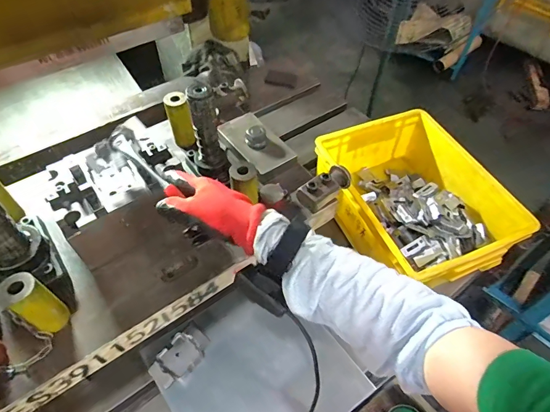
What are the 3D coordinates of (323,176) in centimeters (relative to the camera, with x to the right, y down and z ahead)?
(8.1, -4.9, 62.0)

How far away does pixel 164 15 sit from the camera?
0.333m

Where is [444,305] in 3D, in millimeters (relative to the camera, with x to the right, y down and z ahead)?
(163, 95, 354)

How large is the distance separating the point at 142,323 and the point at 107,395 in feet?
0.591

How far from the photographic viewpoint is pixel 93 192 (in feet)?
1.661

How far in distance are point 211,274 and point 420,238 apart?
0.363m

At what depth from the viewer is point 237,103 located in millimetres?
800

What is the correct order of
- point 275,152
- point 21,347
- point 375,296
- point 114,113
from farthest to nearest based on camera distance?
point 114,113, point 275,152, point 21,347, point 375,296

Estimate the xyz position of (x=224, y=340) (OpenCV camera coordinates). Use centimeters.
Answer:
(-8.3, 21.9, 60.6)

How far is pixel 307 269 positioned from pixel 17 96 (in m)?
1.128

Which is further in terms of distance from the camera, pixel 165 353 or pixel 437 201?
pixel 437 201

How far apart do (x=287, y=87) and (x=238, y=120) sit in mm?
358

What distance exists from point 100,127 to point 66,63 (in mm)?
464

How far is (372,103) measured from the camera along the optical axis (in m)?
2.300

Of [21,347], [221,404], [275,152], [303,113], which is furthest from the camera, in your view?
[303,113]

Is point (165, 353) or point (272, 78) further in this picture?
point (272, 78)

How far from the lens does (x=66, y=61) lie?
45.47 inches

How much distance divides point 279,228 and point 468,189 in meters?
0.505

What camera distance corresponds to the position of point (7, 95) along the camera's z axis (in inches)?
42.97

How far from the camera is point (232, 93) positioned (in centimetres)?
76.2

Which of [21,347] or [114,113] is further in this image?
[114,113]

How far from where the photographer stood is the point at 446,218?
68.1cm

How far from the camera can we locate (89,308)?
518 mm
